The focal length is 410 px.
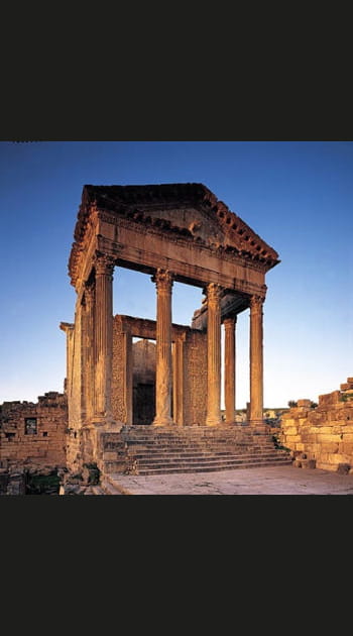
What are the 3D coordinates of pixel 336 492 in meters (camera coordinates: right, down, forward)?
(2.93, 3.19, 7.48)

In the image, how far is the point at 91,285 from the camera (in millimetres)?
15305

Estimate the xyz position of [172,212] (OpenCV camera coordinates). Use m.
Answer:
(-0.13, -3.77, 14.61)

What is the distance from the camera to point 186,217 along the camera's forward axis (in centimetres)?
1491

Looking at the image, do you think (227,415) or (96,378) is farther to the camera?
(227,415)

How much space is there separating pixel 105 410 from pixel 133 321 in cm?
763

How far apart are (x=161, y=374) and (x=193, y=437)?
94.3 inches

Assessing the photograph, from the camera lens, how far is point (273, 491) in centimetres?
750

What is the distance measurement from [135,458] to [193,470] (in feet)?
4.83

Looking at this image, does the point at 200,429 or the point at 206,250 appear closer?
the point at 200,429

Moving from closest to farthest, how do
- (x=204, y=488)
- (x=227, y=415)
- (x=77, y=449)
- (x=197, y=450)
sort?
(x=204, y=488), (x=197, y=450), (x=77, y=449), (x=227, y=415)

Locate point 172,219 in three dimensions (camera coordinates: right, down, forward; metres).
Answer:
(-0.13, -3.51, 14.56)

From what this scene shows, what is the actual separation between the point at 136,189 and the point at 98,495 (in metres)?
9.35

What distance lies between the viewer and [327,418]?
11.6m

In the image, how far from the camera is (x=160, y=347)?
13.9m

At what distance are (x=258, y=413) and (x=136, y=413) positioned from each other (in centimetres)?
880

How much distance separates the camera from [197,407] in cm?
2039

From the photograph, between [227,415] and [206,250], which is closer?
[206,250]

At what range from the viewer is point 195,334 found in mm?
21016

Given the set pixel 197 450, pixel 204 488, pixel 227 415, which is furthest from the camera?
pixel 227 415

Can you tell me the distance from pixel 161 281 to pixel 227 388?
677cm

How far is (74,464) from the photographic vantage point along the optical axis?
14.1 m

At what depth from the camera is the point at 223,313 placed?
19.2 metres
